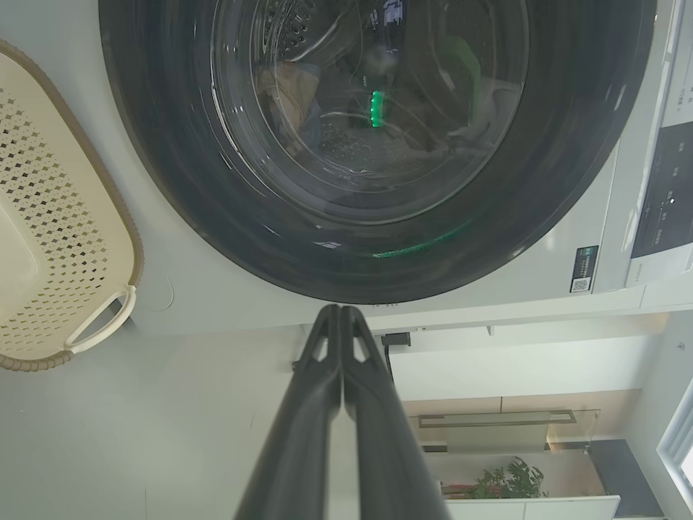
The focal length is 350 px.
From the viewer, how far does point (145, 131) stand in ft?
1.126

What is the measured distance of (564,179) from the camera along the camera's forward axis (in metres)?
0.348

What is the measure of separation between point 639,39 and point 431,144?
0.615 feet

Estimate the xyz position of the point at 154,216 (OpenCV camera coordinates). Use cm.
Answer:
(-23.3, -5.3, 42.6)

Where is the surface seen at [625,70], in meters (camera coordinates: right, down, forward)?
(0.235, -0.160, 0.302)

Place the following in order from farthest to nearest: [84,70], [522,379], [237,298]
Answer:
[522,379], [237,298], [84,70]

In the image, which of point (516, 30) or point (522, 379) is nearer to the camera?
point (516, 30)

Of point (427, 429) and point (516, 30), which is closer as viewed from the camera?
point (516, 30)

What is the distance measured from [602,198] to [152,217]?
53.2 centimetres

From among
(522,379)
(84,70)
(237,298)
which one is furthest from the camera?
(522,379)

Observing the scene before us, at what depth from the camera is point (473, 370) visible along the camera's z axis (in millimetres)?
3429

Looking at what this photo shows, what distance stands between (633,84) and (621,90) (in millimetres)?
12

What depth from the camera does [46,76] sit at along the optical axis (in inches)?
12.79

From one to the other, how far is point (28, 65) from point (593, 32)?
1.668 feet

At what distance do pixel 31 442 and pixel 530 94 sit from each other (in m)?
0.699

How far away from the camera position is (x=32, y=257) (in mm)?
374

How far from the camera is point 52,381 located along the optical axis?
0.448m

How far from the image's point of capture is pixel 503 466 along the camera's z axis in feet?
13.535

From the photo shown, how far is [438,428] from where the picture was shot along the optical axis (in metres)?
3.919

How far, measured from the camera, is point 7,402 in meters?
0.388

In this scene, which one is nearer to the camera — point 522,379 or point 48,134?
point 48,134

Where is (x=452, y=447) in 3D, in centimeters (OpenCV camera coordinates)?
(124.6, 220.3, 406.1)

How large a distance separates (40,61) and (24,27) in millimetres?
29
